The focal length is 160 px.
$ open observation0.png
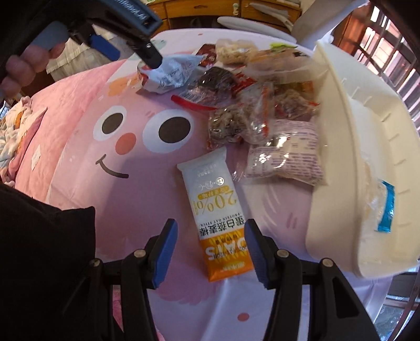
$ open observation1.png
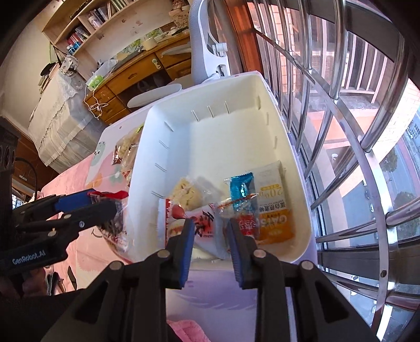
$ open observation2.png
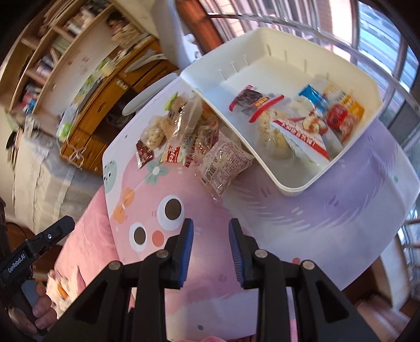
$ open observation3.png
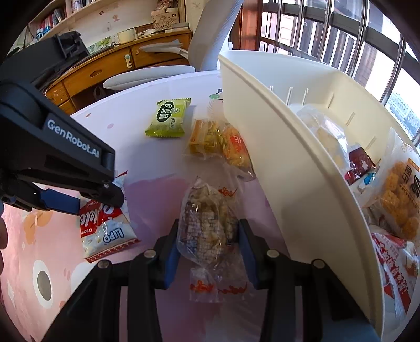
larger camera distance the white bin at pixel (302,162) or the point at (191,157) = point at (191,157)
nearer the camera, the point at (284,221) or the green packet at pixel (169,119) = point at (284,221)
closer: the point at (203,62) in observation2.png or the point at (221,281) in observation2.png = point at (221,281) in observation2.png
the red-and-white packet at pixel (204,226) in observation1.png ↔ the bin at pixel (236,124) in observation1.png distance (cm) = 22
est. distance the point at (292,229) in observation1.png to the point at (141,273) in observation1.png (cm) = 20
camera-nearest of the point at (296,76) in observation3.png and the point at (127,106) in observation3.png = point at (296,76) in observation3.png
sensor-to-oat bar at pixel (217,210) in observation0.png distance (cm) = 14
